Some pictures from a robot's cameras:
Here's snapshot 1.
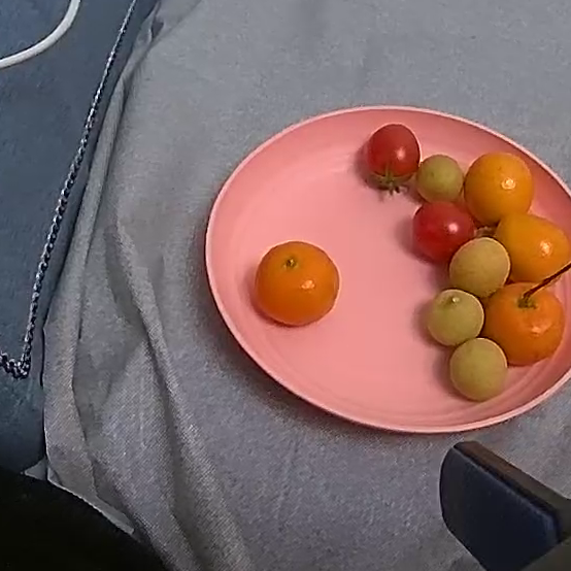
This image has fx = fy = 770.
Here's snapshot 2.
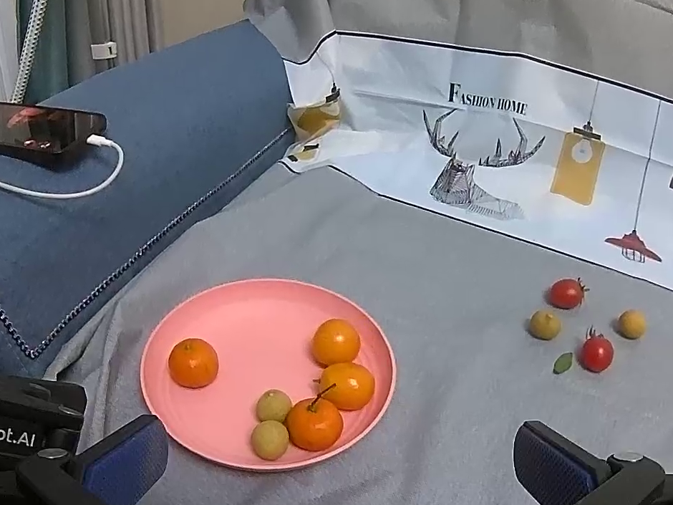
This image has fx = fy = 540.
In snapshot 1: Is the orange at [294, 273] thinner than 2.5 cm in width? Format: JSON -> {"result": false}
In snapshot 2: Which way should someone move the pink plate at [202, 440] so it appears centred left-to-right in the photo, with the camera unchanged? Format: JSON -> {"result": "right"}
